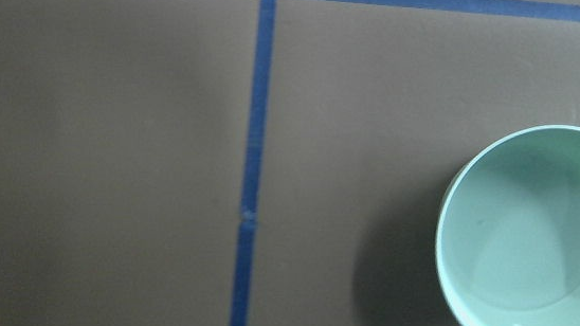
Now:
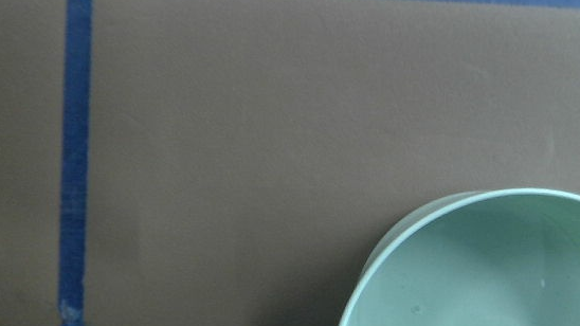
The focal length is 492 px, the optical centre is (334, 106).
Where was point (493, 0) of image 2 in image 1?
[536, 16]
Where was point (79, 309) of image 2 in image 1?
[254, 212]
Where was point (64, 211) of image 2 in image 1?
[248, 145]
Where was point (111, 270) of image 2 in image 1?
[277, 186]
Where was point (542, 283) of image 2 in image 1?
[567, 207]
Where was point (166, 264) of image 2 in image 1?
[313, 183]
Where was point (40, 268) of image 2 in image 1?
[231, 183]
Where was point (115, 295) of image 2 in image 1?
[279, 204]
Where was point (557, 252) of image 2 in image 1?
[578, 185]
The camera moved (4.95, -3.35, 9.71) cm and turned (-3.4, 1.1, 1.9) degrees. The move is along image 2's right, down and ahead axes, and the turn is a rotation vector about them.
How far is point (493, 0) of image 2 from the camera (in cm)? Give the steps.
Match in image 1: (536, 16)
Lens distortion: small
Without the rotation = (536, 16) rotated by (3.4, -1.1, -1.9) degrees = (524, -20)
Parallax in x = 524 - 493 = 31 px
Pixels from centre = 524 - 334 = 190 px
Depth = (focal length · move right - pixels from centre · move ahead) / parallax = (492 · 4.95 - 190 · 9.71) / 31 = (2435.4 - 1844.9) / 31 = 590.5 / 31 = 19.0 cm
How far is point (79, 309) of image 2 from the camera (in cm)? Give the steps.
Match in image 1: (254, 212)
Lens distortion: small
Without the rotation = (254, 212) rotated by (3.4, -1.1, -1.9) degrees = (248, 185)
Parallax in x = 248 - 79 = 169 px
Pixels from centre = 248 - 334 = -86 px
Depth = (focal length · move right - pixels from centre · move ahead) / parallax = (492 · 4.95 - (-86) · 9.71) / 169 = (2435.4 - (-835.06)) / 169 = 3270.46 / 169 = 19.4 cm
